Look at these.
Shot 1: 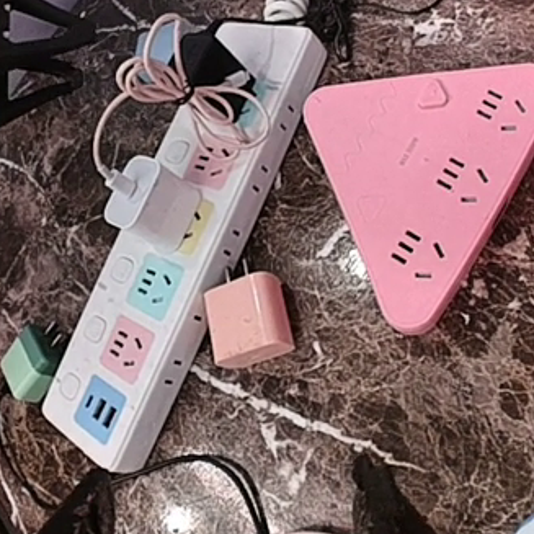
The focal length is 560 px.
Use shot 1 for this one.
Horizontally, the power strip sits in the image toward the left.
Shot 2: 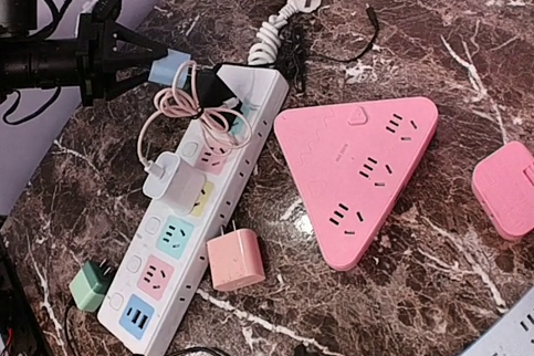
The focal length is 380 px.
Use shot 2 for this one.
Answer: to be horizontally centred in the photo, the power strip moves left.
